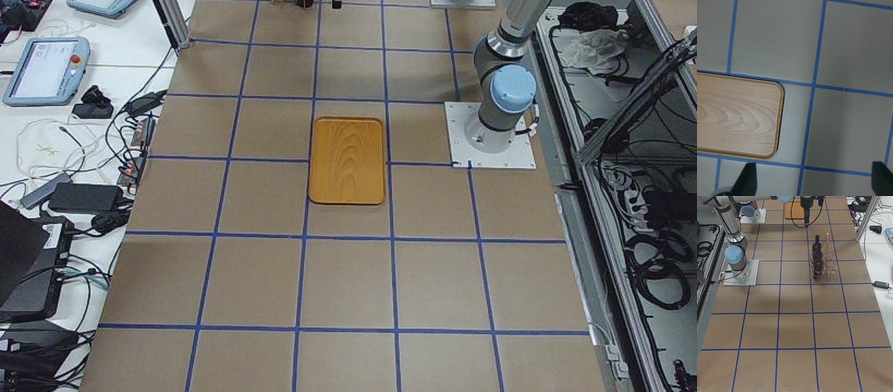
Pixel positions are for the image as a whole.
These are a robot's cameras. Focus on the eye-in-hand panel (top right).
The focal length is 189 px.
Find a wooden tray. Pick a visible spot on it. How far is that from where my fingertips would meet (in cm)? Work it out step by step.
Where the fingertips would meet: at (812, 166), depth ~ 16.0 cm
Wooden tray: at (723, 114), depth ~ 53.7 cm
Forward = object depth - fingertip depth = 53.7 - 16.0 = 37.7 cm
Right of the fingertips ~ -22.5 cm
Down from the fingertips ~ -1.0 cm
Distance = sqrt(forward**2 + right**2 + down**2) = sqrt(37.7**2 + (-22.5)**2 + (-1.0)**2) = 43.9 cm
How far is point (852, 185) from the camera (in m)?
0.558
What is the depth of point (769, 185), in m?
0.556
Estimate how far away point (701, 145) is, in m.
0.542
